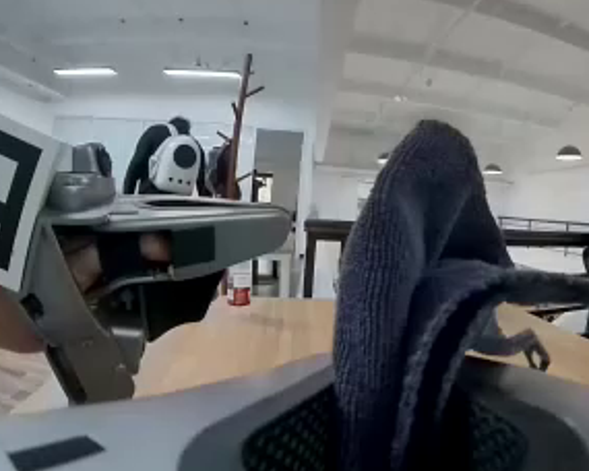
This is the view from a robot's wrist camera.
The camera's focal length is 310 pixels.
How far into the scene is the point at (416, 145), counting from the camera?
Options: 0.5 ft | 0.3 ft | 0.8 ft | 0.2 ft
0.3 ft
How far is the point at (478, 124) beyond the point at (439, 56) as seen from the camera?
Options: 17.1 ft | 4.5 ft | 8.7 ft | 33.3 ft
4.5 ft
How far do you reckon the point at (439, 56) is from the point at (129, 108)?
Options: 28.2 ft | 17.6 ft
17.6 ft
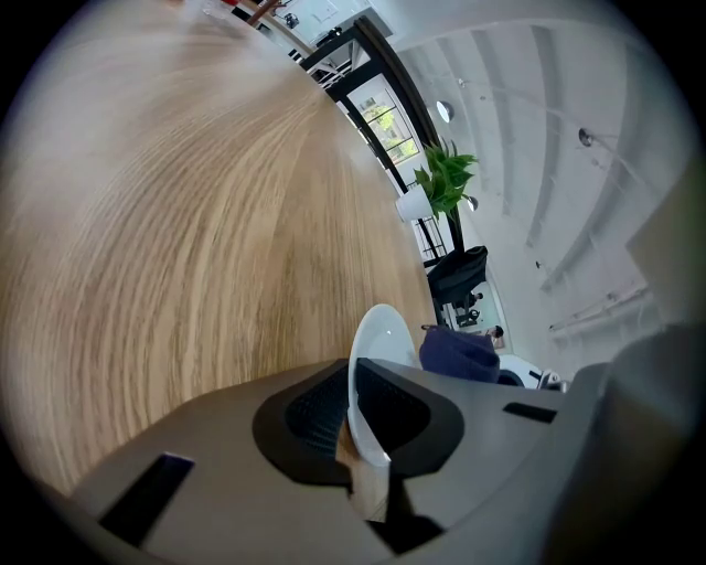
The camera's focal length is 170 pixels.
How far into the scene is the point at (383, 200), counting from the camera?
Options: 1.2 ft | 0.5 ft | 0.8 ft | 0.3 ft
1.2 ft
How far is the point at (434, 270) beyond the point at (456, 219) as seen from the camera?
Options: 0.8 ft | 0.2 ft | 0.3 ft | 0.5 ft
0.8 ft
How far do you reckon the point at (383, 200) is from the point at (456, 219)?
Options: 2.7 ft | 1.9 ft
2.7 ft
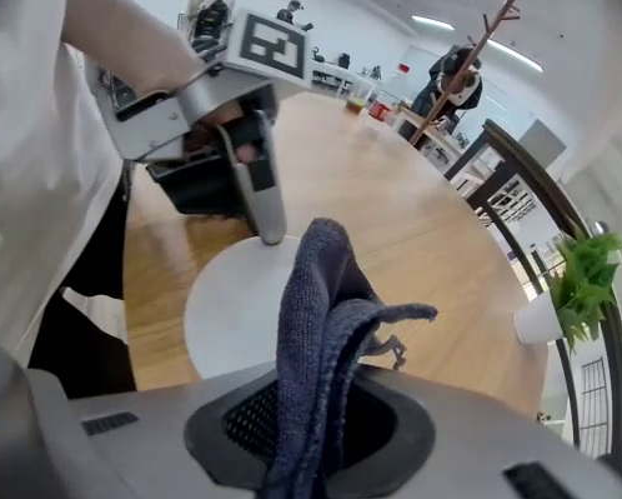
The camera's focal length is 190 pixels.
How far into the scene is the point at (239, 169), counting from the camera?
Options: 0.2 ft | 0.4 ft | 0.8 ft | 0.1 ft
0.4 ft
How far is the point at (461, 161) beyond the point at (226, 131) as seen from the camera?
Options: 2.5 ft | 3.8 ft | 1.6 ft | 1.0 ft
1.6 ft
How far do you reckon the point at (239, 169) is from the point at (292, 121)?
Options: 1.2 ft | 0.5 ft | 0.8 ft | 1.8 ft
1.2 ft
